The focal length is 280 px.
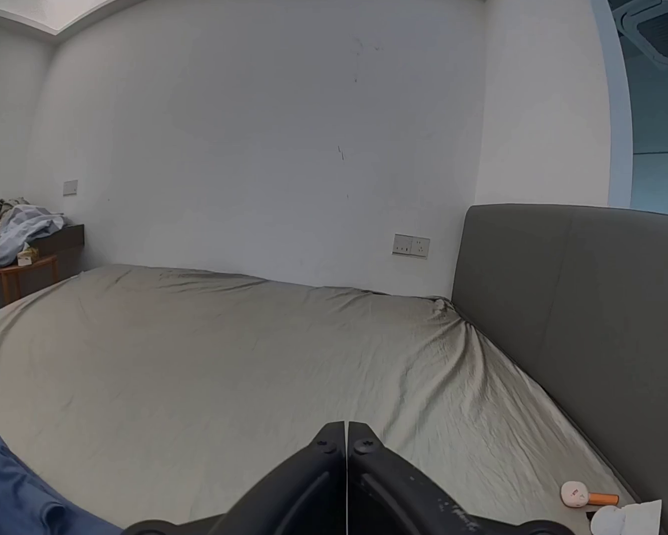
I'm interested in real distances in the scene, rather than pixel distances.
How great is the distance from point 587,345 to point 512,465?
317mm

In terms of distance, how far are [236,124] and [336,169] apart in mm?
560

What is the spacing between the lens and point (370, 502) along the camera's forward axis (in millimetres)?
63

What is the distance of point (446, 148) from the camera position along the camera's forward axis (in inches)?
49.12

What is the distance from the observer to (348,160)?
1.282m

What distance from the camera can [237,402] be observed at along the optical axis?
1.591ft

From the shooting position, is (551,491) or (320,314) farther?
(320,314)

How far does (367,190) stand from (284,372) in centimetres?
95.9

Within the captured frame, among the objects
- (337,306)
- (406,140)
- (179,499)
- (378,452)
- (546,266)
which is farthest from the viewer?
(406,140)

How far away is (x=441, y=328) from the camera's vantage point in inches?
38.44

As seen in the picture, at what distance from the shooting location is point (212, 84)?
3.996 feet

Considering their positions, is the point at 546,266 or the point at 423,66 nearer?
the point at 546,266

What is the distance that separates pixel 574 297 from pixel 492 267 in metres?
0.445

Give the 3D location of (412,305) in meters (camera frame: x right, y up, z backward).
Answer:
(0.352, -0.167, -1.228)

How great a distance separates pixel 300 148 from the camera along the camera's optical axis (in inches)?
50.28

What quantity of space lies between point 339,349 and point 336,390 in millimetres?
193

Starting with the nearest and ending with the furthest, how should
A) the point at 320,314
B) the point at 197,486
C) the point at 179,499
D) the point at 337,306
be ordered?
the point at 179,499
the point at 197,486
the point at 320,314
the point at 337,306

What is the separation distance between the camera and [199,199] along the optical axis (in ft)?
4.370

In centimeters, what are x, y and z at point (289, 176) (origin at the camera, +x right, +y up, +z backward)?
(-21.3, 43.7, -130.4)

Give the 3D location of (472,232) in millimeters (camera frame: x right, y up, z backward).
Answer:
(609, 168, -1157)

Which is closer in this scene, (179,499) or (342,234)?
(179,499)

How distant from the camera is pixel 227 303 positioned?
997 mm

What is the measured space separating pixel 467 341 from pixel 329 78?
4.343ft
